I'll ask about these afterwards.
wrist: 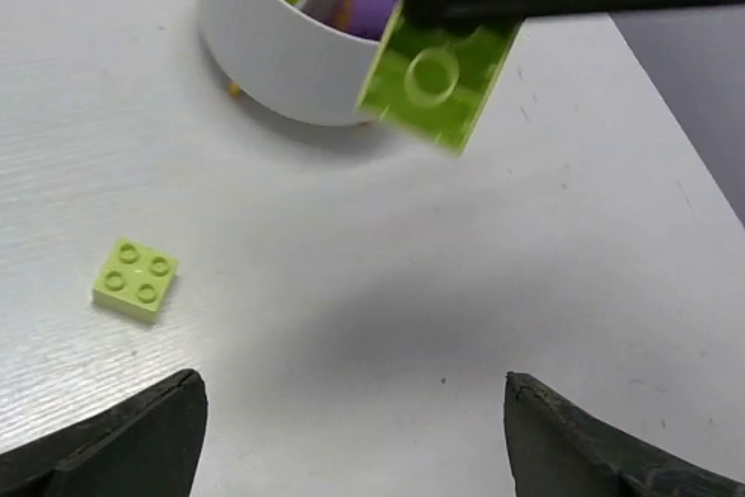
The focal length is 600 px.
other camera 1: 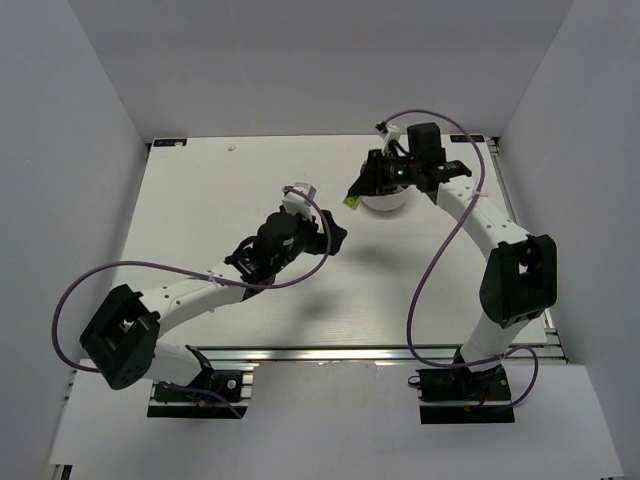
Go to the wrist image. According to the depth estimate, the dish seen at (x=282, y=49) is 31.5 centimeters from the camera.
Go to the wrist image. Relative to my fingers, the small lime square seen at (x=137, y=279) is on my left.
